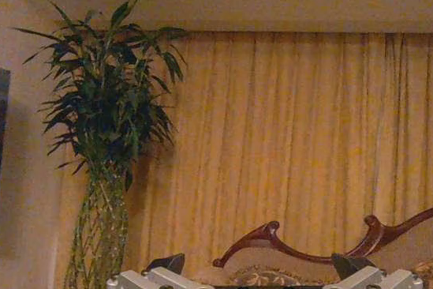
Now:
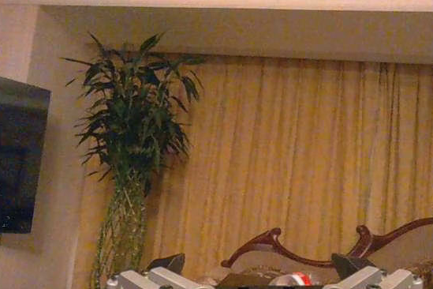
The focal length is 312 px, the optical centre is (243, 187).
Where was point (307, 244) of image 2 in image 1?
[309, 238]
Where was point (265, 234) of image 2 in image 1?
[261, 229]
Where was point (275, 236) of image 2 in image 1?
[273, 230]
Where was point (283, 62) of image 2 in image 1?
[277, 37]
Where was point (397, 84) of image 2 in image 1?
[405, 58]
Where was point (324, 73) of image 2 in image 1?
[323, 47]
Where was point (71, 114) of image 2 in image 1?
[42, 100]
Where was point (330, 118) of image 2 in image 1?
[331, 97]
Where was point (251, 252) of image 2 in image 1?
[247, 249]
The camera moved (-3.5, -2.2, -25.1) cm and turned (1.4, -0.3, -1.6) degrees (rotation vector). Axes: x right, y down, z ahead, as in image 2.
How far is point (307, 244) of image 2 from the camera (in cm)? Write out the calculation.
Same point in image 1: (309, 238)
Lens distortion: small
Without the rotation = (309, 238) rotated by (-1.4, 0.3, 1.6) degrees = (309, 248)
Disparity in y = 248 - 244 = 4 px, too small to triangulate
Estimated depth ≈ 255.5 cm
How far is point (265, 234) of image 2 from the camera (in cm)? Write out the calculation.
Same point in image 1: (261, 229)
Lens distortion: small
Without the rotation = (261, 229) rotated by (-1.4, 0.3, 1.6) degrees = (261, 237)
Disparity in x = 261 - 265 = -4 px, too small to triangulate
Estimated depth ≈ 207.0 cm
